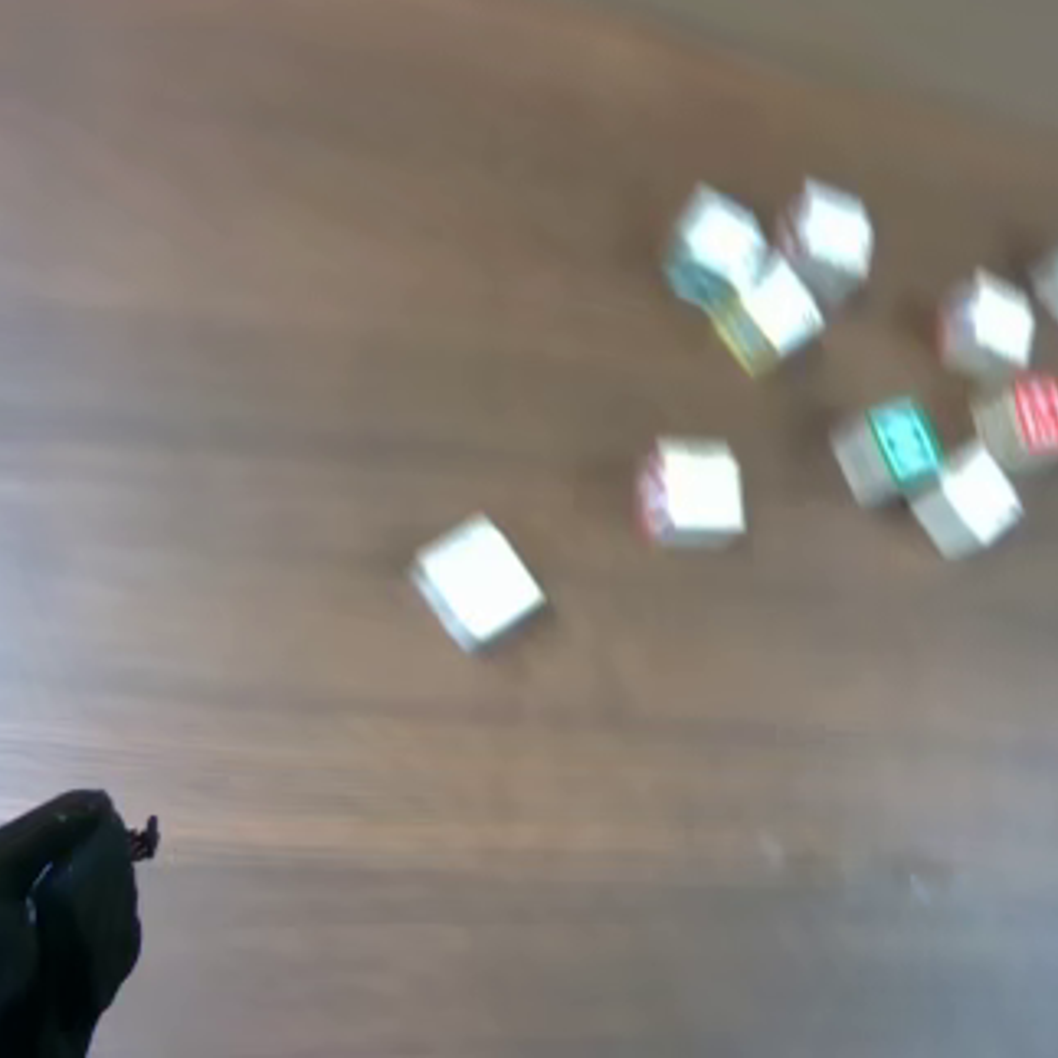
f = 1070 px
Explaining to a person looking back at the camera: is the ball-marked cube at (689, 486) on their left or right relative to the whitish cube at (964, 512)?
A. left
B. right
B
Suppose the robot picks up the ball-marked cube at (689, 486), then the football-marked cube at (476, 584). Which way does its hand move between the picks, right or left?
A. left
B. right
A
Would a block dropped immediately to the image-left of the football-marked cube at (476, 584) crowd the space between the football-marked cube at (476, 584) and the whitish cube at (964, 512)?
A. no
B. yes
A
